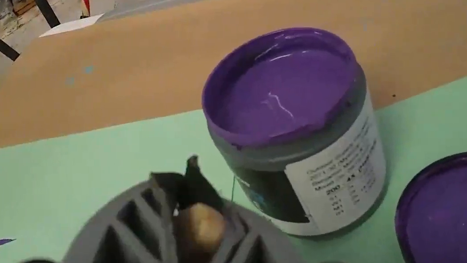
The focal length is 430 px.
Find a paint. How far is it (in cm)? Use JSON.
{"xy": [289, 113], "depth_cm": 18.1}
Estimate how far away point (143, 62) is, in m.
0.401
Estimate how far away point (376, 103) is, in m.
0.247
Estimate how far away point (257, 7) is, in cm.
38.5
